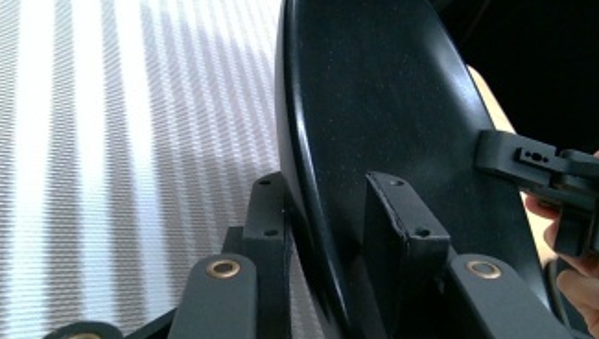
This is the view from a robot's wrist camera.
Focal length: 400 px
**Question:** What's the depth of the plate seen at (382, 102) in this frame? Use m. A rough figure will do.
**Answer:** 0.18 m.

**Question:** From the camera's point of view, how much farther is the surface at (513, 161) than the surface at (192, 290)? Use m. A rough figure will do.
**Answer:** 0.16 m.

**Question:** distance camera the surface at (564, 179)
Use m. A rough figure will do.
**Answer:** 0.22 m.

